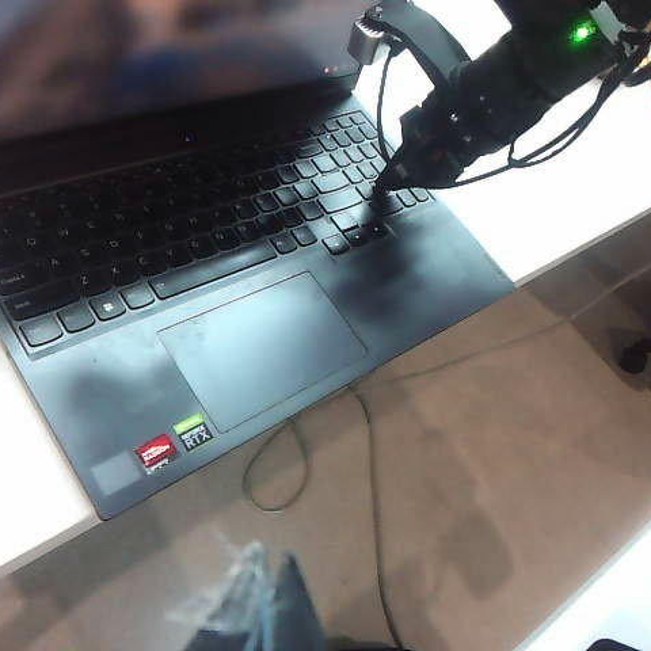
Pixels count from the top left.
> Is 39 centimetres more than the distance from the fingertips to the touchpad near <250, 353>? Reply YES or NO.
YES.
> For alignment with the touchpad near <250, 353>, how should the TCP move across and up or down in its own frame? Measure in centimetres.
4.3 centimetres to the left and 12.4 centimetres down.
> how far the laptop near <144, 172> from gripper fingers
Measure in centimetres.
approx 39.1 centimetres
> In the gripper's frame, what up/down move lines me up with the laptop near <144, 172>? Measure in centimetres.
3.7 centimetres down.
